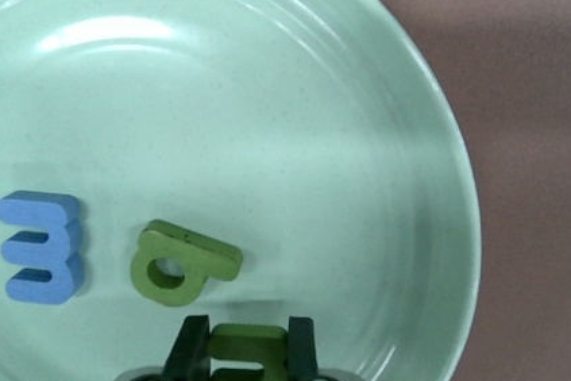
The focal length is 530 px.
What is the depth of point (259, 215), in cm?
16.2
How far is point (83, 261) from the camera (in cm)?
17.3
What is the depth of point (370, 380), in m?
0.16
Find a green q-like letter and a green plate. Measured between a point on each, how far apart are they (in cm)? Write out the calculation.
Green q-like letter: pixel (181, 264), depth ≈ 16.1 cm
Green plate: pixel (358, 81), depth ≈ 14.3 cm
Gap across the image ≈ 7.4 cm
Depth gap = 16.1 - 14.3 = 1.8 cm
Distance = √(gap across the image² + depth gap²) = √(7.4² + 1.8²) = 7.6 cm
